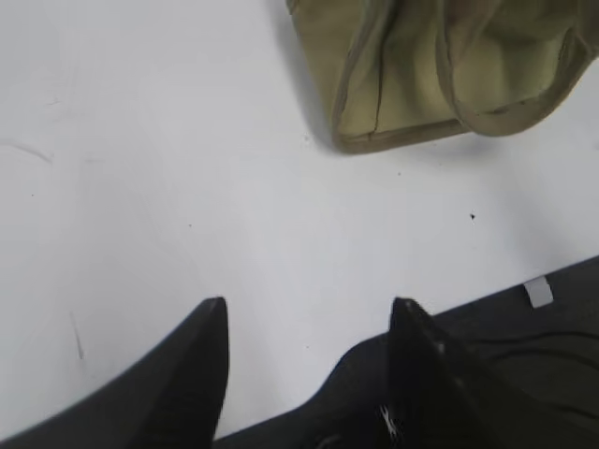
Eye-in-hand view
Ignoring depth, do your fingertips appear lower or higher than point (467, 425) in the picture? higher
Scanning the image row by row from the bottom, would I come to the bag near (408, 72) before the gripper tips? no
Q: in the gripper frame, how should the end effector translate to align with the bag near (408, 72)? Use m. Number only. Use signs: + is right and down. 0.081, -0.046
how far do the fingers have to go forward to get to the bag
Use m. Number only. 0.278
